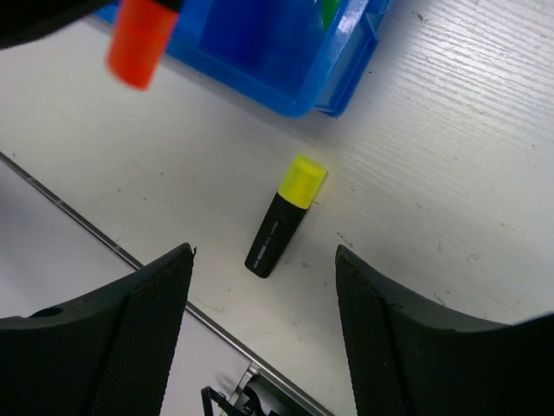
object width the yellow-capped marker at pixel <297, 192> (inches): 1
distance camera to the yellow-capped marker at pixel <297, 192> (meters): 0.25
